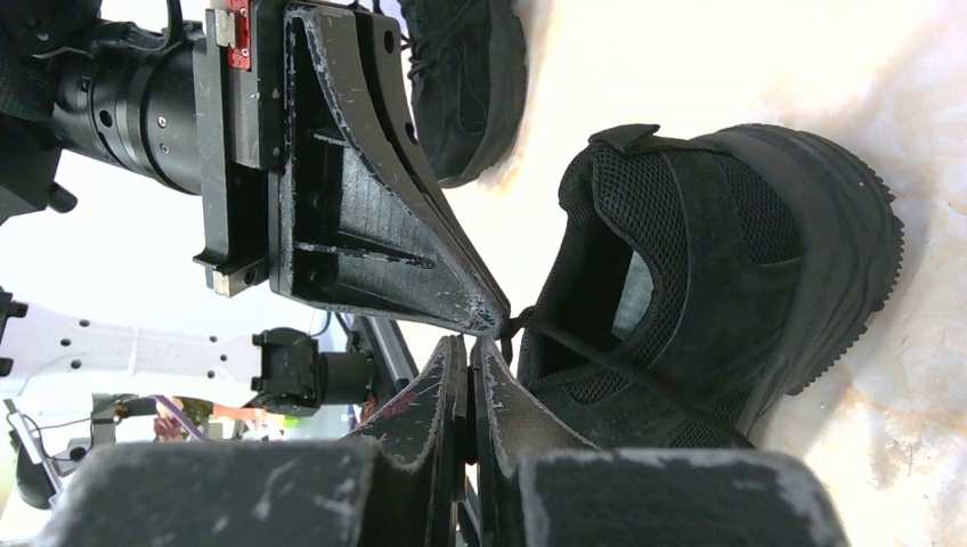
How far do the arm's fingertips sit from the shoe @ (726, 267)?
82 millimetres
